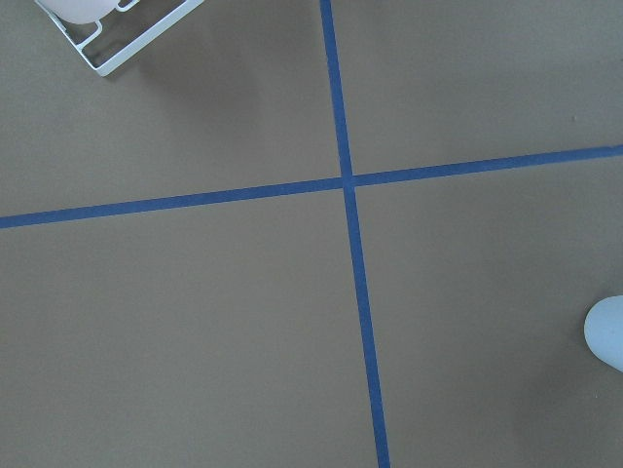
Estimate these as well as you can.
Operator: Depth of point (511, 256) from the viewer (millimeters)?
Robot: 390 millimeters
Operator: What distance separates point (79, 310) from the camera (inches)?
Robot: 15.2 inches
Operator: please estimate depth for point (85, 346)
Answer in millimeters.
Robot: 385 millimeters
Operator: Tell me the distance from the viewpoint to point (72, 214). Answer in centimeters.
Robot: 39.2 centimeters
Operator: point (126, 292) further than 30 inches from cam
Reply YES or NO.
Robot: NO
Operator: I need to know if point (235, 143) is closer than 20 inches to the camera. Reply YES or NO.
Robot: YES
